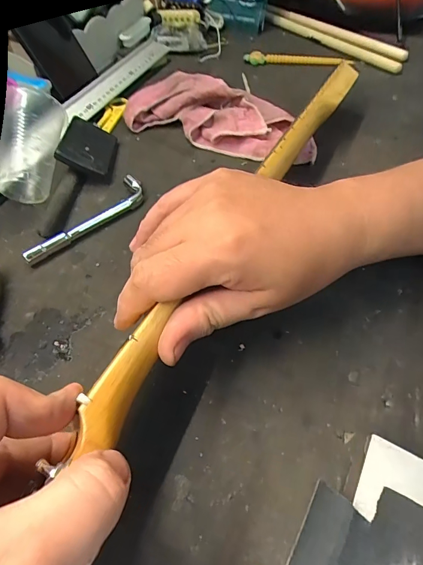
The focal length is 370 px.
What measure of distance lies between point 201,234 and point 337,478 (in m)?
0.164

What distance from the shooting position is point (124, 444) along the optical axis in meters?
0.221

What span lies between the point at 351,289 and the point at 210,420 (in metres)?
0.155

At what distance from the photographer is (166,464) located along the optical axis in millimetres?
220

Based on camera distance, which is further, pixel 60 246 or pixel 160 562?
pixel 60 246

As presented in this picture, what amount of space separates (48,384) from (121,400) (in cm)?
9.8

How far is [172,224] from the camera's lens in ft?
0.704

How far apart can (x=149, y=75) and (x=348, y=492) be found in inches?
23.28

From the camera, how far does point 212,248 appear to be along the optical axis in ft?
0.623

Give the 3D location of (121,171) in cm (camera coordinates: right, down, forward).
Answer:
(-9.5, -11.7, 38.7)

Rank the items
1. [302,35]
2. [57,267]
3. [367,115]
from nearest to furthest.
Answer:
[57,267], [367,115], [302,35]

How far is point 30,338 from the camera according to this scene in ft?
0.892

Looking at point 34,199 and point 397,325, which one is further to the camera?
point 34,199

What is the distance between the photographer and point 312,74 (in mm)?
581

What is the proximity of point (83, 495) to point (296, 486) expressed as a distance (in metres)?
0.141

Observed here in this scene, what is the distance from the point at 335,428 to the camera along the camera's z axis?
0.236 metres

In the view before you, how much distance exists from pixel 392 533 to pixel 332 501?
0.032 metres

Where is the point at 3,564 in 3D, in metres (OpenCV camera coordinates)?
(-0.055, 0.074, 0.097)

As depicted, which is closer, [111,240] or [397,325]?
[397,325]

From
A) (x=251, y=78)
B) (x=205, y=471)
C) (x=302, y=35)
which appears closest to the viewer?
(x=205, y=471)

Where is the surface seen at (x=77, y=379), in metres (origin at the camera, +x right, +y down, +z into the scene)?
(-0.093, 0.067, 0.255)

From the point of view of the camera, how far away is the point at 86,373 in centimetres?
25.7

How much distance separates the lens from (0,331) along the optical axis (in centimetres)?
27.5
